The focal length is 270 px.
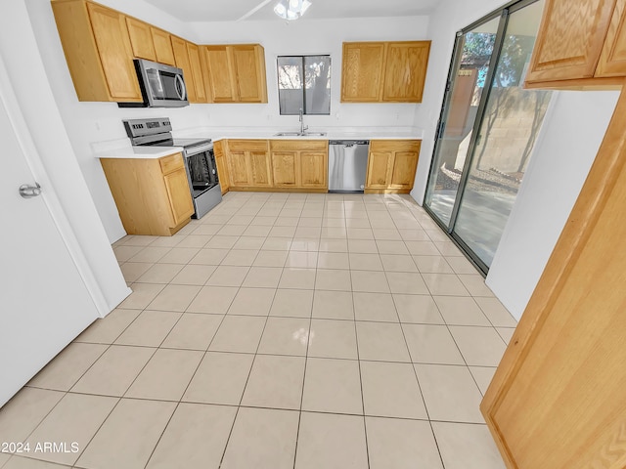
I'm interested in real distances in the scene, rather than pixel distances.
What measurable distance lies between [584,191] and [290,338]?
156cm

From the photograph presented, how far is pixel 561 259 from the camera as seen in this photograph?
0.83 m

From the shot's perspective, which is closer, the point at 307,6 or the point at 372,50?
the point at 307,6

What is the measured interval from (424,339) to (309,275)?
104 centimetres

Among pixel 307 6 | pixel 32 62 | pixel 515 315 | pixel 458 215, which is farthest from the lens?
pixel 458 215

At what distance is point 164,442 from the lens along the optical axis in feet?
3.95

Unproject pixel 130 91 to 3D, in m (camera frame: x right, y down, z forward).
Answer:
(-1.87, -1.47, 2.72)

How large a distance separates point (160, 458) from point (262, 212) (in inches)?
114

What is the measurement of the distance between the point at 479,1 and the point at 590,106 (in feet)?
6.12

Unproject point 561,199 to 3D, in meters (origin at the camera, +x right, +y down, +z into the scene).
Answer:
(1.40, -0.20, 1.50)

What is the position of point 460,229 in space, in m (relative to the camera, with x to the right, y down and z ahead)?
(1.59, -0.06, 2.87)

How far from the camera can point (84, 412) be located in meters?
1.33

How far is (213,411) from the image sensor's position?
4.34ft

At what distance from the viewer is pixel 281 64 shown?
432cm

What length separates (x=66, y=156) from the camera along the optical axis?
161 cm

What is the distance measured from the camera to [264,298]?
208 centimetres

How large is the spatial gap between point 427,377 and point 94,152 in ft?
11.5

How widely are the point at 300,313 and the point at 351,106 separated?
3.80 metres

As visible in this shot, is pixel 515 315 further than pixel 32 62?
Yes

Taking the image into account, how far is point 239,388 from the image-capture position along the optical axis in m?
1.43

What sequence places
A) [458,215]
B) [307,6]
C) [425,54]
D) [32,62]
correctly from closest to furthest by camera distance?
[32,62], [307,6], [458,215], [425,54]

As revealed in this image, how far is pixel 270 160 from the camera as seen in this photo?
4301 mm
